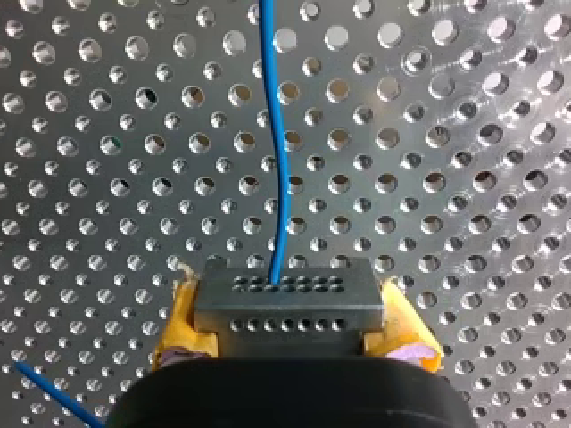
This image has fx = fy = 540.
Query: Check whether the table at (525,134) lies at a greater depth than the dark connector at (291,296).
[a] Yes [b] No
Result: a
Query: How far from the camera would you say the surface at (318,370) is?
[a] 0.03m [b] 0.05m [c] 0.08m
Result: c
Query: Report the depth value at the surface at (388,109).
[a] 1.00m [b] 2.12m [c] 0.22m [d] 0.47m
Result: c
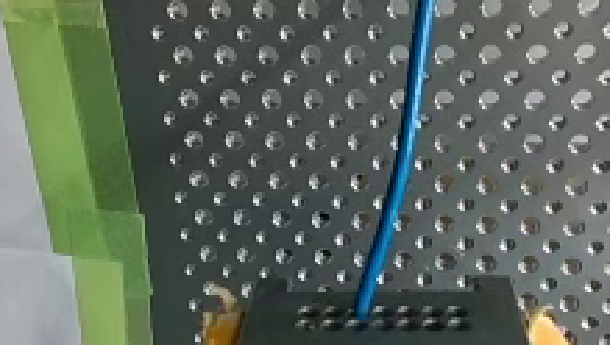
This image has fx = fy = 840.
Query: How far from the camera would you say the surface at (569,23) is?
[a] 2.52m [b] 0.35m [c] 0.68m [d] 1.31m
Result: b
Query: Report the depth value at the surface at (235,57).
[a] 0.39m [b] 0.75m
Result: a
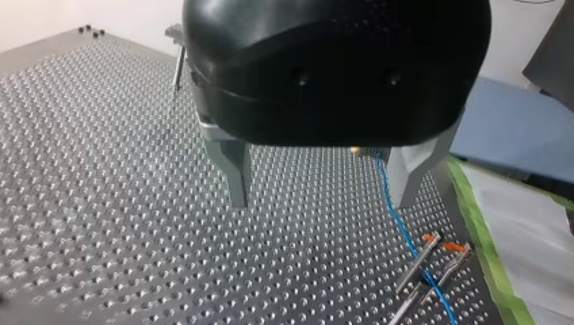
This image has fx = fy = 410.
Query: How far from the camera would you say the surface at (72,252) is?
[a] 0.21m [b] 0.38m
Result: b
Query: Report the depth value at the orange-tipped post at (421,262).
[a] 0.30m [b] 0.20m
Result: a
